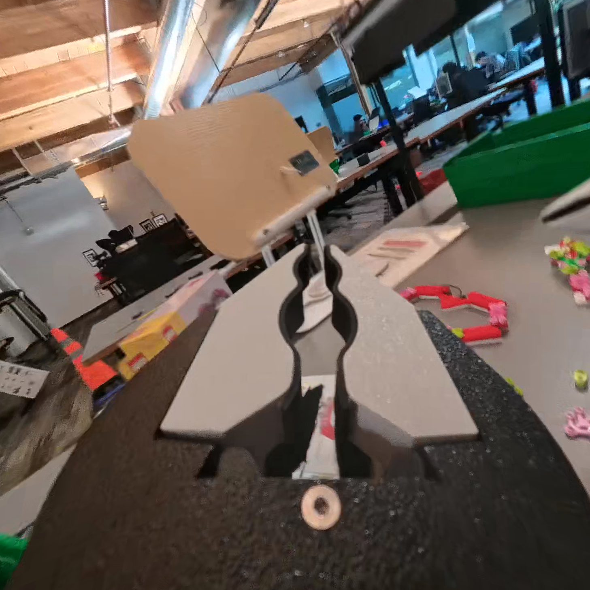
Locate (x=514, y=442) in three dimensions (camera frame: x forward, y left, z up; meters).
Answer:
(0.061, -0.042, -0.028)

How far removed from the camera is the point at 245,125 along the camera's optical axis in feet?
1.853

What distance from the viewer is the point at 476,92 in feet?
13.849

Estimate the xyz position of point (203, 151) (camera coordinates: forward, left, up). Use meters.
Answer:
(0.498, 0.136, 0.222)

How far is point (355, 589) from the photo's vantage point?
0.142 ft

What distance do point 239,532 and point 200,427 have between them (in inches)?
0.89

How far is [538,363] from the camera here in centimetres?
27.7

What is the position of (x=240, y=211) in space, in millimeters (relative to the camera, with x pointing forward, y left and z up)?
(500, 80, 130)

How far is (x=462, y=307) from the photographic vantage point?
0.389 metres

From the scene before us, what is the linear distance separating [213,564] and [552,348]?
34.0 centimetres

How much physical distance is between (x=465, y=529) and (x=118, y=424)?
0.210 ft

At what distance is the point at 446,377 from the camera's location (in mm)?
74

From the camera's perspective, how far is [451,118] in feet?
8.000

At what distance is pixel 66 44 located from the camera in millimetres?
3543

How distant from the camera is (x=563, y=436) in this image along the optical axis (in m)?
0.222

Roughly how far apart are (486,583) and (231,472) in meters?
0.040
